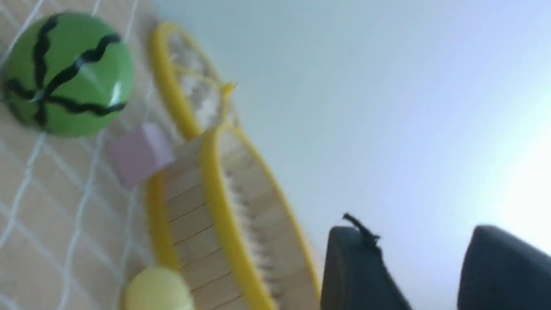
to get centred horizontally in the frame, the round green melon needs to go right.
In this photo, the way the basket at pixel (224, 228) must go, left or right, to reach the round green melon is left.
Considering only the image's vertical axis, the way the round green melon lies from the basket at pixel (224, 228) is up.
